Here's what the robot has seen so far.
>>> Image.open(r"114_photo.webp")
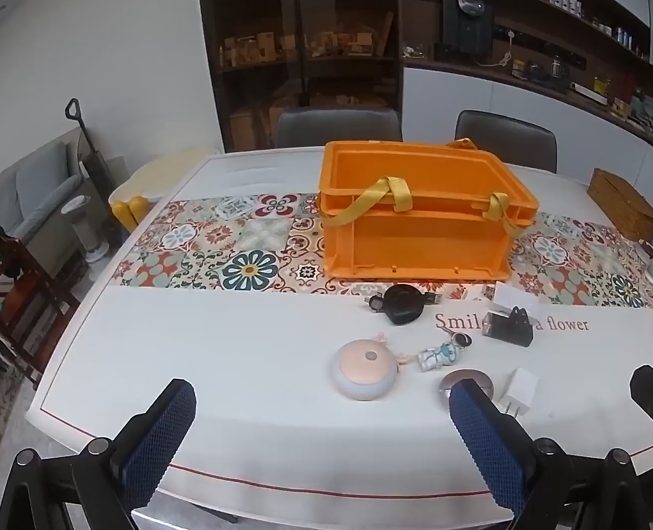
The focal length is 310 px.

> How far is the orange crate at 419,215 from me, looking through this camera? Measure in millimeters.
358 millimetres.
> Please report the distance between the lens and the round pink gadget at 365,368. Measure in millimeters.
303 millimetres.
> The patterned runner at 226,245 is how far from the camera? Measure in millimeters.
528 millimetres.
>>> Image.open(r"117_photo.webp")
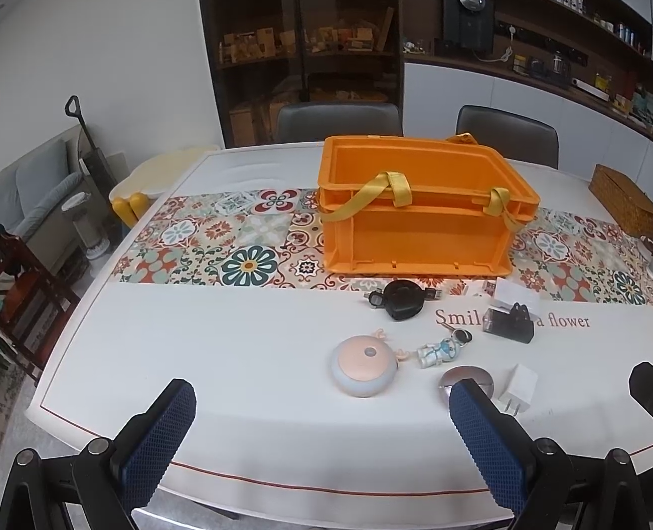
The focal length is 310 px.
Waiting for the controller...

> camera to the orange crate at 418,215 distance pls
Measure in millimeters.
373 millimetres.
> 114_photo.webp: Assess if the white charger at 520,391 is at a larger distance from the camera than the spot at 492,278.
Nope.
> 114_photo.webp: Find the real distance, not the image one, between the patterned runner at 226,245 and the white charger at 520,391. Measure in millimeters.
502 millimetres.
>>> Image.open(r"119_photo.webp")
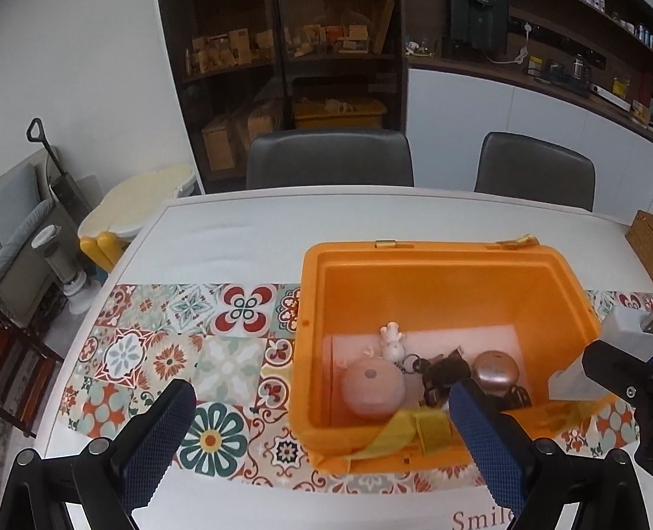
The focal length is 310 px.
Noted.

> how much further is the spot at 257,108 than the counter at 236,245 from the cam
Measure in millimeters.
651 millimetres.
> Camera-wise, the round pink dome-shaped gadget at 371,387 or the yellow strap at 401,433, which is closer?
The yellow strap.
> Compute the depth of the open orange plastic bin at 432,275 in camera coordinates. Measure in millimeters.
307 millimetres.
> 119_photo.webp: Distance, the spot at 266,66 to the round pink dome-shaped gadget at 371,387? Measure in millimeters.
1219 millimetres.
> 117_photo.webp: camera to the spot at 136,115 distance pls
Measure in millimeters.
1537 millimetres.
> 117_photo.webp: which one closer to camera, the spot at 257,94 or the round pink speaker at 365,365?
The round pink speaker at 365,365.
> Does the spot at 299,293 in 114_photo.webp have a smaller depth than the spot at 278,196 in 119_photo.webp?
Yep.
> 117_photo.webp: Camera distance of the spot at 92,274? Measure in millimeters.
1639 millimetres.
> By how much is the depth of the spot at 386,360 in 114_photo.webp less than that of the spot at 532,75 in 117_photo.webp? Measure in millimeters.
791 millimetres.
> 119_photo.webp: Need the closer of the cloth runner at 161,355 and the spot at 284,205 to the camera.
The cloth runner at 161,355.
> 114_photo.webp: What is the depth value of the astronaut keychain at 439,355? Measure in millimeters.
321 millimetres.
